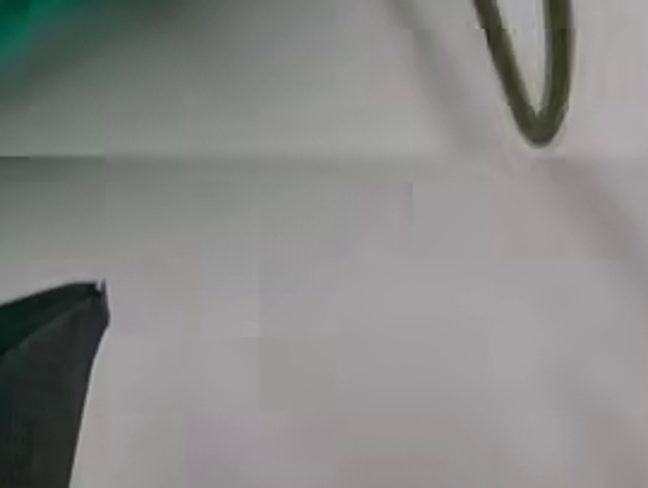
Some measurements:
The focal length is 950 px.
**How far away from the viewer does pixel (90,304) sit? Tell me briefly.**
About 98 mm.

**Could you estimate how far pixel (18,433) is from the camera? Tell me briefly.**
76 mm, roughly.

**Determine the distance from pixel (18,433) to pixel (579,222). Tell me briefly.**
I'd say 145 mm.

**Which lies at a shorter distance from the camera: pixel (622,419) or pixel (8,455)? Tell me briefly.**
Pixel (8,455) is closer.

